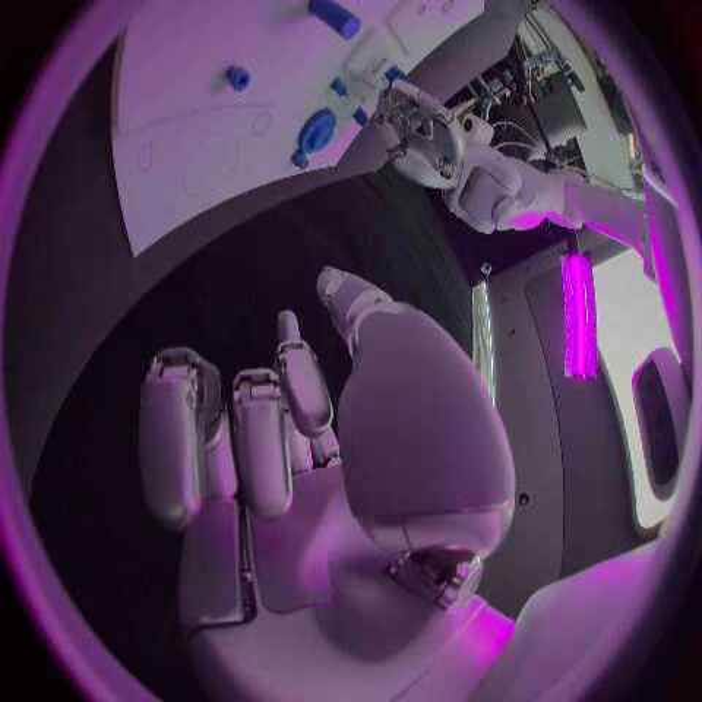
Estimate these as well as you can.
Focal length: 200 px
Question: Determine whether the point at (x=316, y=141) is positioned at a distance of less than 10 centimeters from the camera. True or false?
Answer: false

